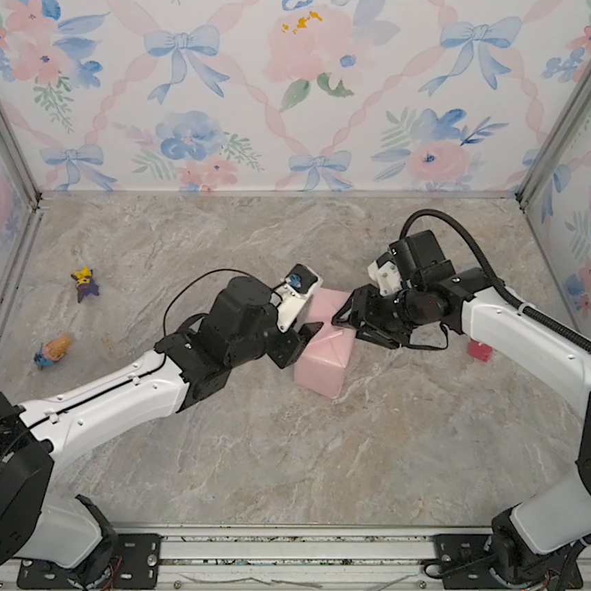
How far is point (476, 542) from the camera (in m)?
0.768
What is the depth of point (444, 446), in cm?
87.2
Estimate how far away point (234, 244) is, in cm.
115.4
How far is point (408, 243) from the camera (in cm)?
72.9
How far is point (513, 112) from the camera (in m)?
1.123
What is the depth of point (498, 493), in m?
0.822
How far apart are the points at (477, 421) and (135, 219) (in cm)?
81.6
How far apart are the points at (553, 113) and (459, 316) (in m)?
0.740
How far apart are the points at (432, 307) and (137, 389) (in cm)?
37.9
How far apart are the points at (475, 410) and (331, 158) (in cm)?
62.1
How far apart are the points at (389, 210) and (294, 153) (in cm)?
26.4
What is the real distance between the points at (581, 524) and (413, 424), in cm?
35.0
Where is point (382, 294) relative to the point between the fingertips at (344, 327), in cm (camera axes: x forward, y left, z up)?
-6.9, -4.6, 6.3
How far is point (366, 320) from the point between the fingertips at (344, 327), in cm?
11.2
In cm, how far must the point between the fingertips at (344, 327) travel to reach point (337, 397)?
13.7
